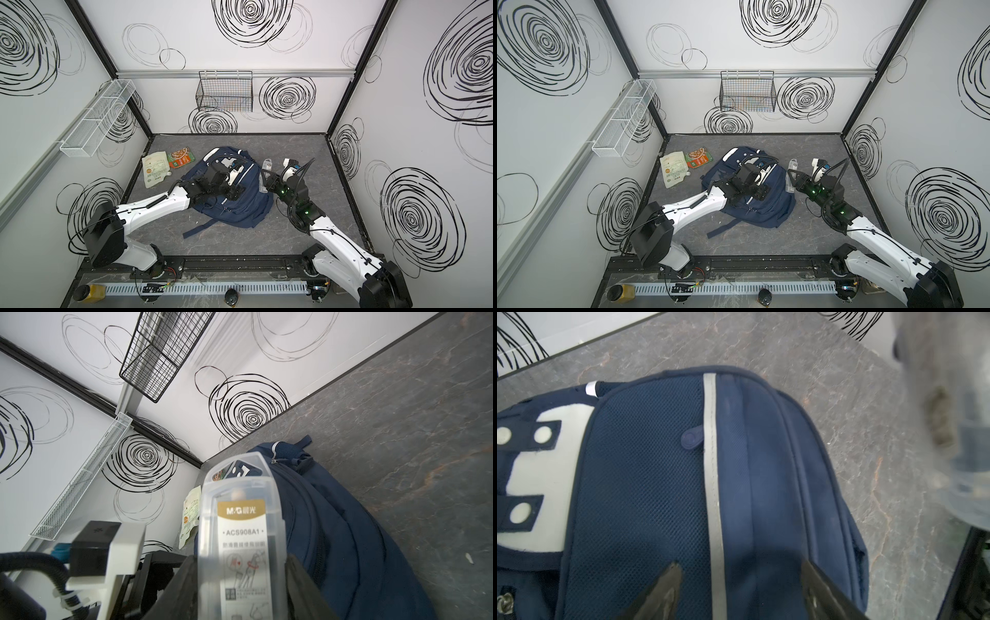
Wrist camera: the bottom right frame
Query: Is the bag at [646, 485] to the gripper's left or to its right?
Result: left
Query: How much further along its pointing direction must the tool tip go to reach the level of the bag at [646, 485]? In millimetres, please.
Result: 46 millimetres
